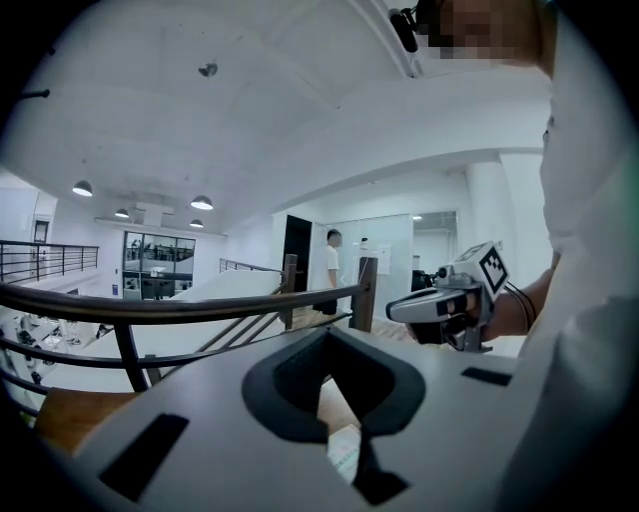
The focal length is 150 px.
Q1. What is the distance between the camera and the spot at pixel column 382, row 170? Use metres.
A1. It's roughly 1.37 m from the lens.

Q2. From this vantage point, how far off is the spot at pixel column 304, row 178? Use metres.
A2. Maybe 2.18 m.

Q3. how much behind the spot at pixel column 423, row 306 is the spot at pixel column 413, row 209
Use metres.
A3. Around 2.74 m deeper.

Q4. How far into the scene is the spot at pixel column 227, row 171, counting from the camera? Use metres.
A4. 3.43 m or so.

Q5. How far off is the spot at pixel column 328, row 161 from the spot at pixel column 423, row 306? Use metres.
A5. approx 2.15 m

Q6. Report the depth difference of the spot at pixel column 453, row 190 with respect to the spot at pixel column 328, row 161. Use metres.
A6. It's 0.48 m deeper.

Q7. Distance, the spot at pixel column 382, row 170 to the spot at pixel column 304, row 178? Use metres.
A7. Roughly 1.25 m.

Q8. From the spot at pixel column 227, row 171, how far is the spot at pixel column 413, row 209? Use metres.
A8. Around 4.80 m.

